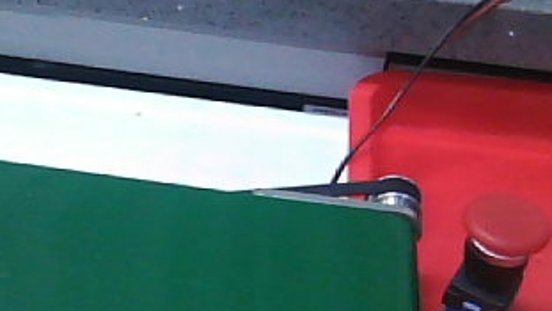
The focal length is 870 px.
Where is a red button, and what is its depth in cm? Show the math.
Pixel: (506, 224)
Endpoints: (469, 206), (545, 244)
Size in the image = √((545 − 469)² + (244 − 206)²) = 85 px
True size ≈ 3.6 cm
Depth = focal length × true size / size in the image = 870 × 3.6 / 85 = 36.8 cm
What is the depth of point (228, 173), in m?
0.527
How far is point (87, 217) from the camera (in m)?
0.392
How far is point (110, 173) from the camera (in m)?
0.522
